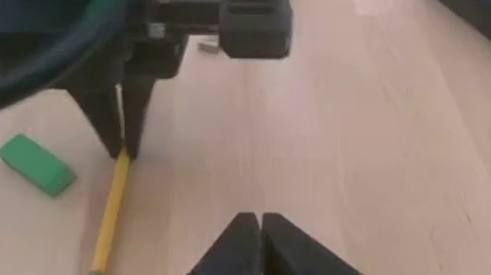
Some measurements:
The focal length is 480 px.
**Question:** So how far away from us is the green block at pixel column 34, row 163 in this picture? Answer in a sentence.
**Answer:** The green block at pixel column 34, row 163 has a depth from the camera of 28.0 cm.

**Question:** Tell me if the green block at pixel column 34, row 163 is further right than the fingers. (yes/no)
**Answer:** no

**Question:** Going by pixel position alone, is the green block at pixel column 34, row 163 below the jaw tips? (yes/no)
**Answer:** No.

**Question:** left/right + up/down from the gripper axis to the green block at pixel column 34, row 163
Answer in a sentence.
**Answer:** The in-plane displacement from the gripper axis to the green block at pixel column 34, row 163 amounts to 11.9 cm left and 4.5 cm down.

